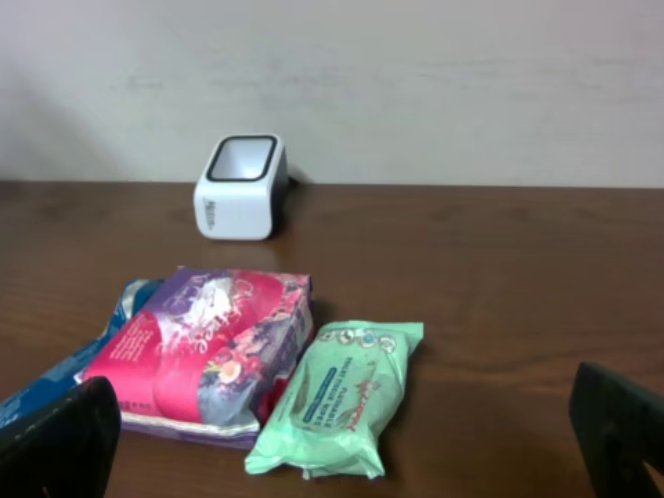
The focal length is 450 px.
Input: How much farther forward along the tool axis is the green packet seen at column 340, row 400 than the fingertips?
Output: 133 mm.
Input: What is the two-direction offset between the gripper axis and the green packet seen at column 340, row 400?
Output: 3 mm right, then 122 mm down.
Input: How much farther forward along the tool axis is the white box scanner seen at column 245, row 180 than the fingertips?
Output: 393 mm.
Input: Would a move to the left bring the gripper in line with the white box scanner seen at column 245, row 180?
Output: Yes.
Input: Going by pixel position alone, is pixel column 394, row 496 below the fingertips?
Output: Yes.
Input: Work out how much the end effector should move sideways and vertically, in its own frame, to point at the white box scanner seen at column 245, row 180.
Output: 98 mm left, then 63 mm down.
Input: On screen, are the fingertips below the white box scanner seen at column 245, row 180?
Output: Yes.
